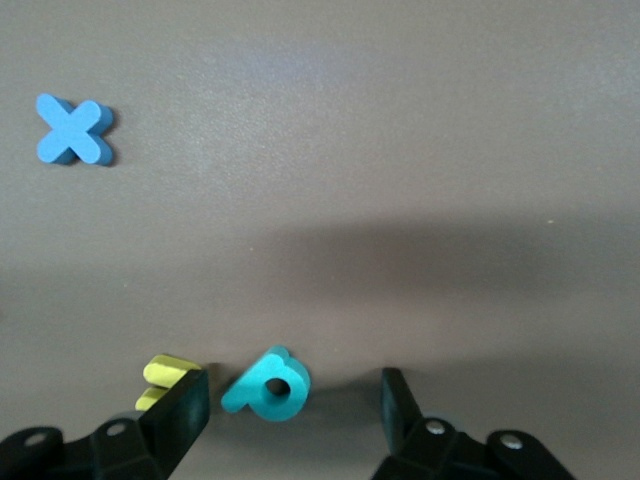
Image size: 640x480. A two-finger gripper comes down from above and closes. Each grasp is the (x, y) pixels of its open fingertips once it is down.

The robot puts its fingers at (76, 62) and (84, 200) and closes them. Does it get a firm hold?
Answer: Yes

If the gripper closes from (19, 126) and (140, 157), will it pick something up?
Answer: Yes

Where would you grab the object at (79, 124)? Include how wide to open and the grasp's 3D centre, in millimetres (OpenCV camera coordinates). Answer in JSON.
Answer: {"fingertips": [[22, 128], [140, 140]], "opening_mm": 47, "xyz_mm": [-91, -40, 144]}

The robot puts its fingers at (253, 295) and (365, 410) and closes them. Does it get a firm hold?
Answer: No

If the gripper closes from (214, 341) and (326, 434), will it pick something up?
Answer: Yes

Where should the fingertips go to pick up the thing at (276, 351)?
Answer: [[208, 360], [330, 412]]

